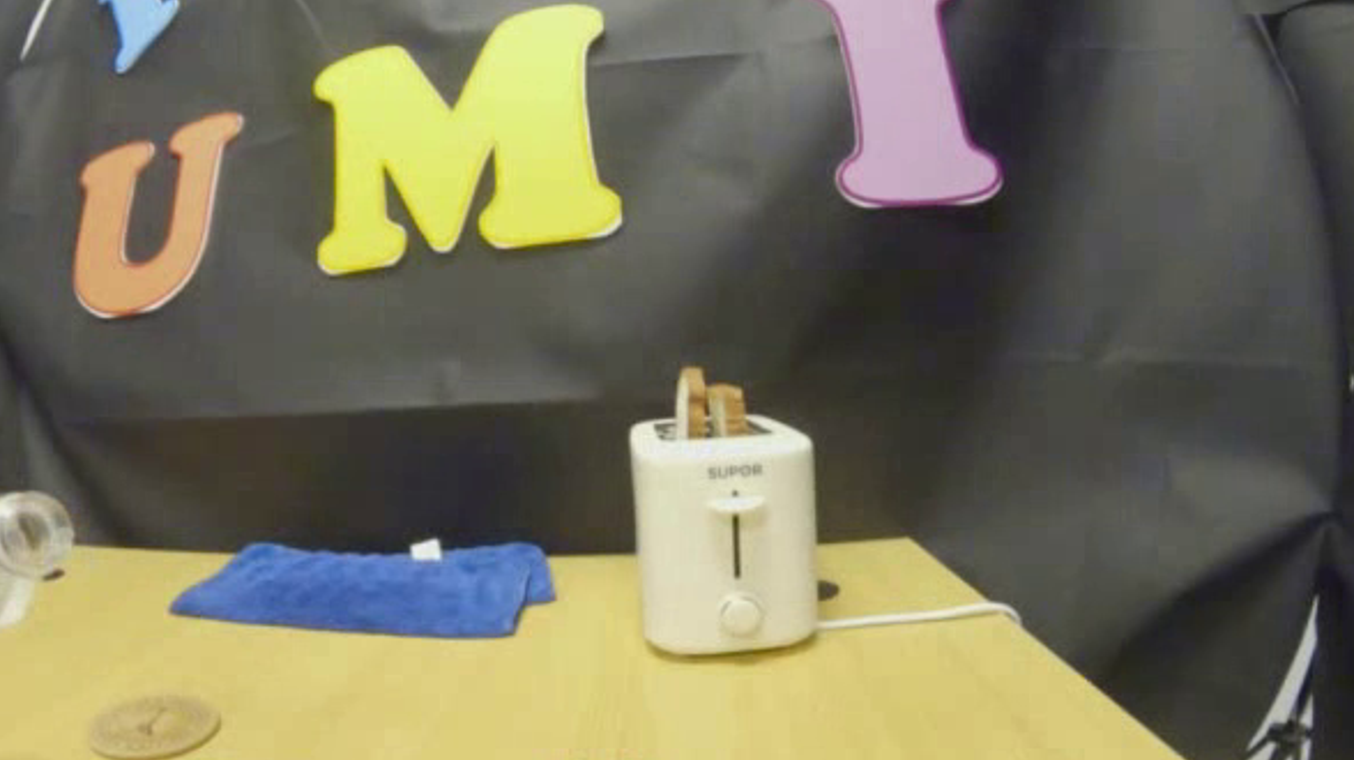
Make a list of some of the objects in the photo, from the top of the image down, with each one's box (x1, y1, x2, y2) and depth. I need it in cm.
1. yellow letter: [313, 5, 622, 274]; 69.6 cm
2. orange letter: [74, 113, 244, 318]; 83.7 cm
3. white toaster: [629, 415, 817, 654]; 47.5 cm
4. blue towel: [170, 544, 555, 638]; 63.4 cm
5. round wooden coaster: [90, 696, 221, 760]; 36.9 cm

